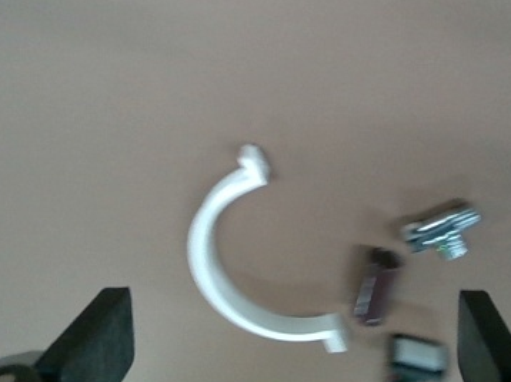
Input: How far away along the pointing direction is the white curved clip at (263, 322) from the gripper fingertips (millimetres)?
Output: Around 314 millimetres
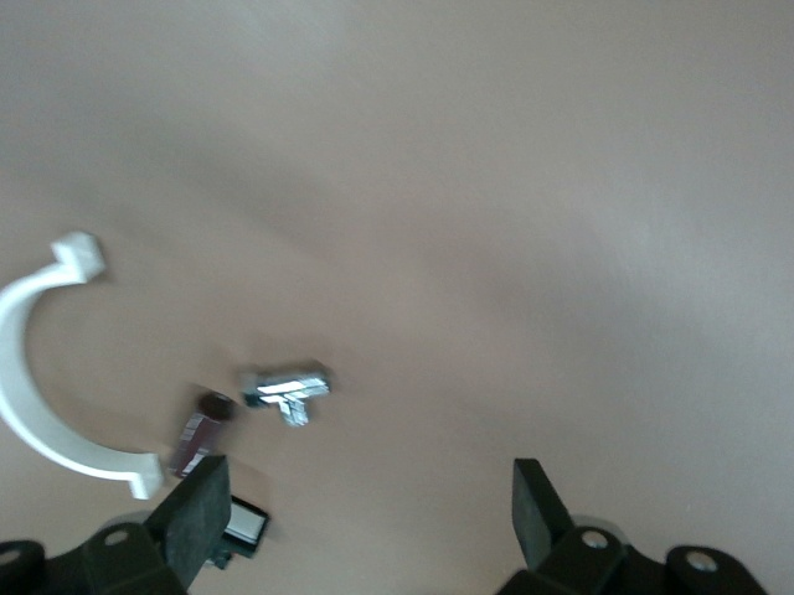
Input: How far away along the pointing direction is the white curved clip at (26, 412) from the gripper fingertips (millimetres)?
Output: Around 183 millimetres
